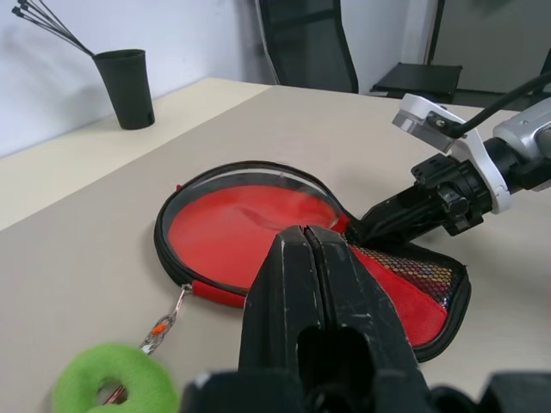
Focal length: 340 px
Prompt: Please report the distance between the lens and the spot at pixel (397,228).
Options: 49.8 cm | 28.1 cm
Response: 28.1 cm

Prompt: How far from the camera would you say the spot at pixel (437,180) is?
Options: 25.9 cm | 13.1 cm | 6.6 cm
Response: 25.9 cm

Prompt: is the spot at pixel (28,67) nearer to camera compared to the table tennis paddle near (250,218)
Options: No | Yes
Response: No

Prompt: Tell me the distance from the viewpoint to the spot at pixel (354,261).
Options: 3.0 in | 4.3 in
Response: 3.0 in

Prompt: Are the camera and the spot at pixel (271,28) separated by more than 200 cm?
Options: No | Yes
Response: No

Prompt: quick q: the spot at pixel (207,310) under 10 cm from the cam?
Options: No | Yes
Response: No

